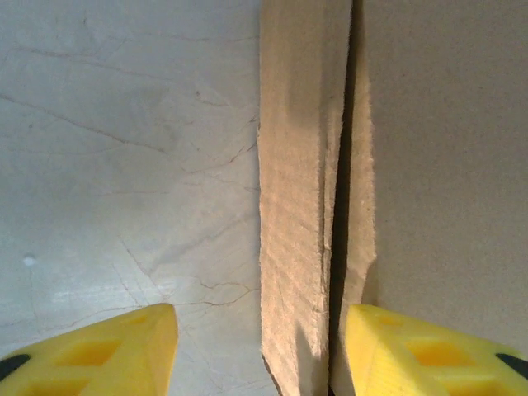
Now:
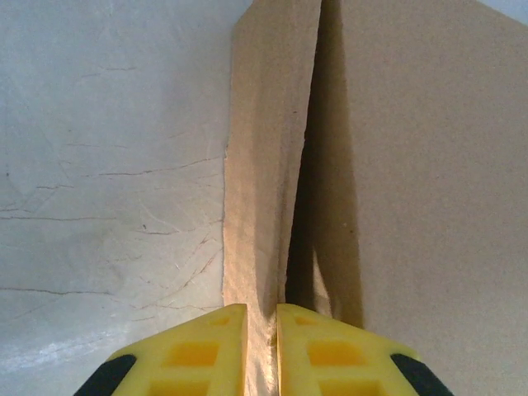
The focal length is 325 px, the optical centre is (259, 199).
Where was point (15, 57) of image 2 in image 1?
out of view
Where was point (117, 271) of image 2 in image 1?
[170, 131]
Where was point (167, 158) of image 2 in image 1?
[221, 29]
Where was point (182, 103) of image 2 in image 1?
out of view
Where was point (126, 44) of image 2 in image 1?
out of view
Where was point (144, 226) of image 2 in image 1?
[197, 93]
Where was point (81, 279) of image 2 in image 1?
[140, 131]
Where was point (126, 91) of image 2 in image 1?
out of view
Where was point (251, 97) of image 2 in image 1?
out of view
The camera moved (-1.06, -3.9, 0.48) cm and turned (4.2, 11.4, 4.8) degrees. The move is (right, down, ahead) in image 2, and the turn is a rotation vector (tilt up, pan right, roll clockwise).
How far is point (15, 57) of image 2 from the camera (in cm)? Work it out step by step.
Match in image 1: out of view, so can't triangulate
Estimated depth ≈ 9.0 cm
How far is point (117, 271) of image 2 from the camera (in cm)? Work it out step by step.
Match in image 1: (170, 131)
Lens distortion: small
With the camera's turn undone = (170, 131) rotated by (-4.2, -11.4, -4.8) degrees = (92, 162)
Shift in y = 162 - 271 = -109 px
Pixels from centre = 162 - 199 = -37 px
Depth = (focal length · move down - pixels from centre · move ahead) / shift = (325 · (-3.9) - (-37) · 0.48) / (-109) = (-1267.5 - (-17.76)) / (-109) = -1249.74 / (-109) = 11.5 cm
